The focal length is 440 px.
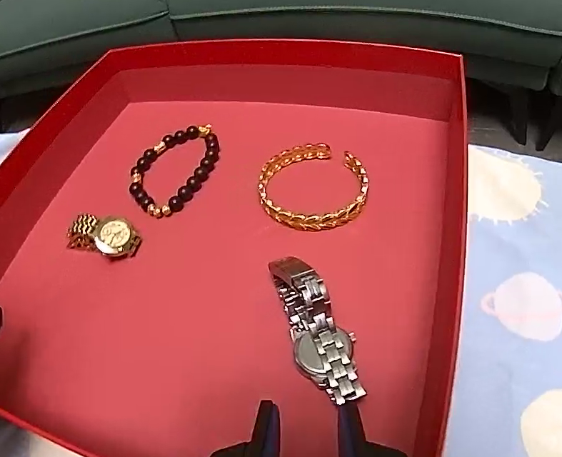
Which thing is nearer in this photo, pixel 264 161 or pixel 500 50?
pixel 264 161

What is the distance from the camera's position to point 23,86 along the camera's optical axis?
95.1 cm

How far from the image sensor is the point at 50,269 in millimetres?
219

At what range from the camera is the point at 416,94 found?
0.25m

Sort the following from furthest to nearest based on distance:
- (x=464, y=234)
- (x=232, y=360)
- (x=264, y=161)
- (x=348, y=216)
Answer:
(x=264, y=161)
(x=348, y=216)
(x=232, y=360)
(x=464, y=234)

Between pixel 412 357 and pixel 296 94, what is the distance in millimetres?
186

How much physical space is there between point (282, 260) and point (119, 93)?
201 mm

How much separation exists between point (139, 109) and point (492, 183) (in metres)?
0.25

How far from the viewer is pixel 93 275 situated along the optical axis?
212 mm

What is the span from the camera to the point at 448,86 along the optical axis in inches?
9.55

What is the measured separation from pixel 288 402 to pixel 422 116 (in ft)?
0.63

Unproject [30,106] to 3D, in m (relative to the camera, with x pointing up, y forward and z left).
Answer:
(0.434, 1.251, 0.823)

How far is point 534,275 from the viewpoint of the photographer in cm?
17.9

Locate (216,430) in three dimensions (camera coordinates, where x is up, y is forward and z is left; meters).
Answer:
(-0.076, 0.153, 0.025)

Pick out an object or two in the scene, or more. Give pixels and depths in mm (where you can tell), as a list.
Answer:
- gold watch (106, 235): 215 mm
- gold cuff bangle (315, 186)
- silver watch (324, 334): 167 mm
- dark bead bracelet (178, 178)
- red tray (456, 277): 139 mm

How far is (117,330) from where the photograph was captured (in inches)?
7.41

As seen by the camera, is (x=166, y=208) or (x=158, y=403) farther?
(x=166, y=208)

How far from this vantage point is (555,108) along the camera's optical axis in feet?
2.44
